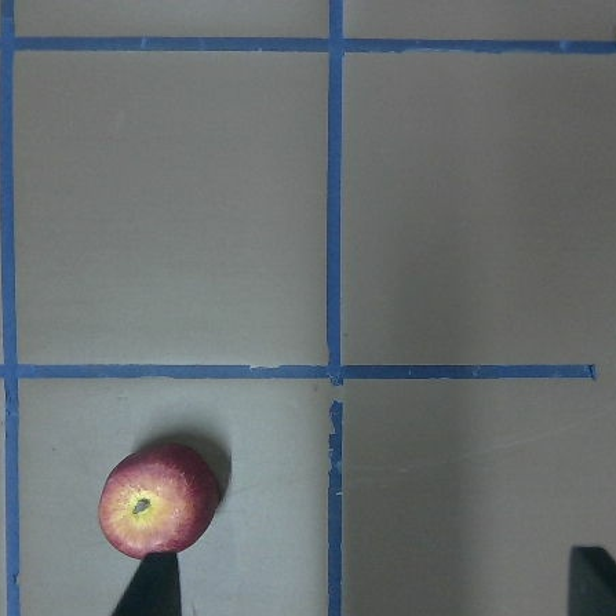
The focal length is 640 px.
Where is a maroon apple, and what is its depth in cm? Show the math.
Location: (159, 502)
Edges: (114, 545), (201, 457)
Size in the image = sqrt((201 - 114)^2 + (545 - 457)^2) = 124 px
Actual size ≈ 8.0 cm
Distance = focal length * actual size / size in the image = 640 * 8.0 / 124 = 41.3 cm
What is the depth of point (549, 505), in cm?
47.7
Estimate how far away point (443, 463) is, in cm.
47.5
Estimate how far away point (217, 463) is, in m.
0.475
